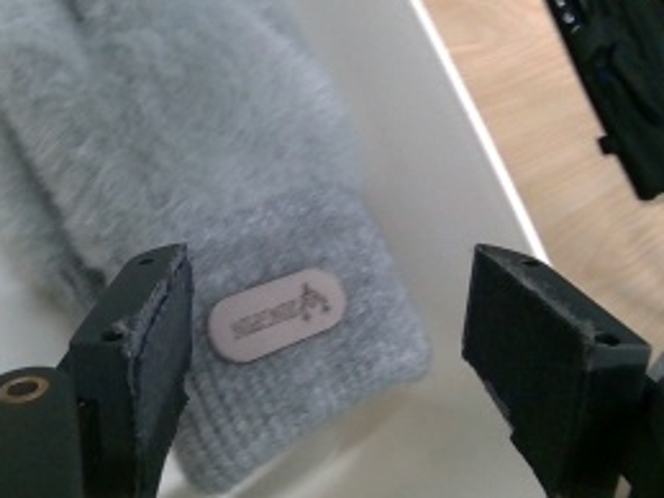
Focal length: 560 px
> Give the 3D distance separating point (273, 65) and point (408, 127). (in inches) A rough figure will do.
2 in
> What's the spatial distance between point (314, 219) and point (288, 68)? (in inches) A rough figure will do.
2 in
> Camera-to-point (288, 68) range? (in inches) A rough figure will do.
6 in
> Judging from the image, how far is point (598, 216) from point (544, 337)? (in inches) A rough figure will do.
13 in
> Tell me the distance from the viewpoint to point (314, 219). (in inches) A rough figure will do.
6 in
> Assess if point (544, 337) is at a larger distance from the camera than point (91, 34).
no
